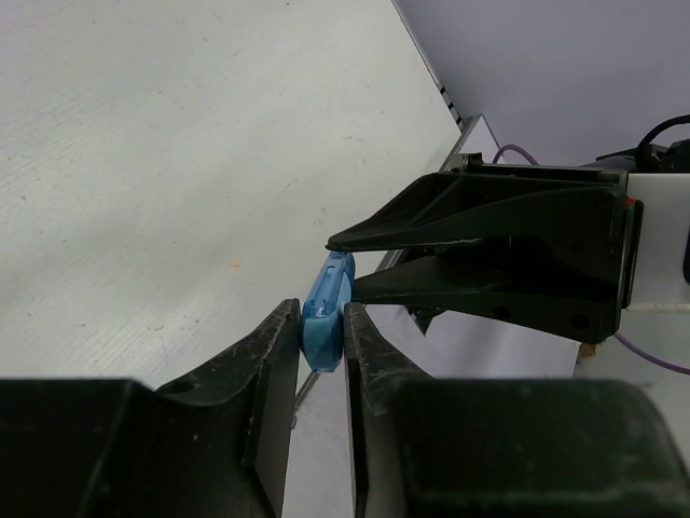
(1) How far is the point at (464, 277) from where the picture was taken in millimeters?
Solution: About 212 mm.
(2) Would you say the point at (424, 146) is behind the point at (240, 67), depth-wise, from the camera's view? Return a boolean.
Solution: True
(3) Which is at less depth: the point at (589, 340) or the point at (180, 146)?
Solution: The point at (589, 340).
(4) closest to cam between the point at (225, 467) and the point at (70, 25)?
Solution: The point at (225, 467).
